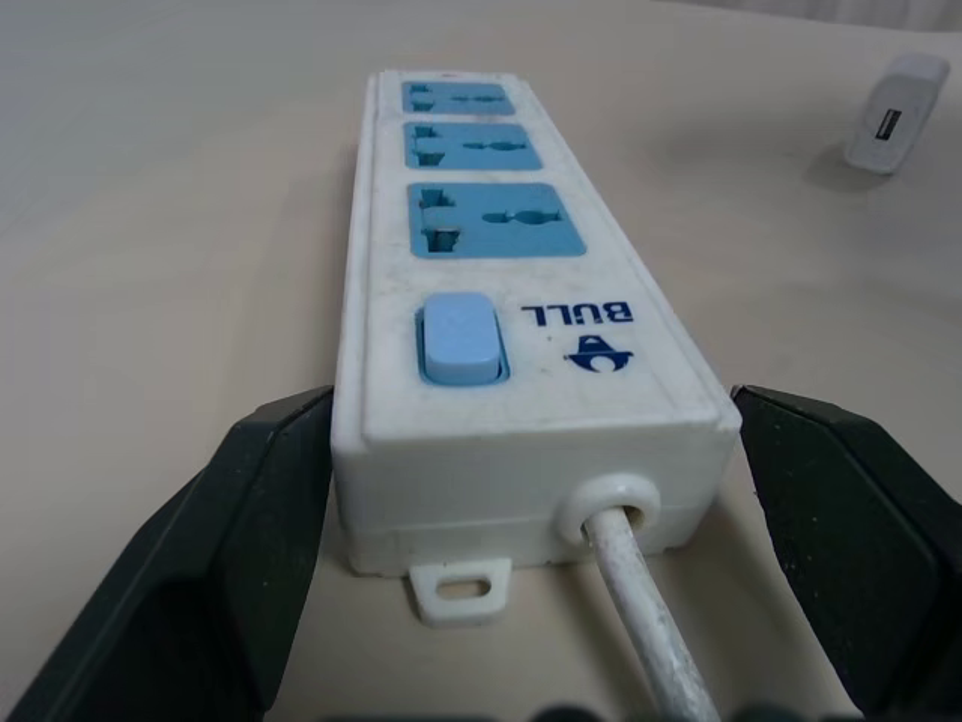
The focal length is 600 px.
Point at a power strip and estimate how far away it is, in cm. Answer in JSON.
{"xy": [511, 303], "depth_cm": 9.8}
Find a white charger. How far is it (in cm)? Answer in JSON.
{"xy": [896, 112], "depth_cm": 21.4}
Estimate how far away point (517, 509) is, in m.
0.086
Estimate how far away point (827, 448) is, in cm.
7.6
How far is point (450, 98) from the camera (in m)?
0.174
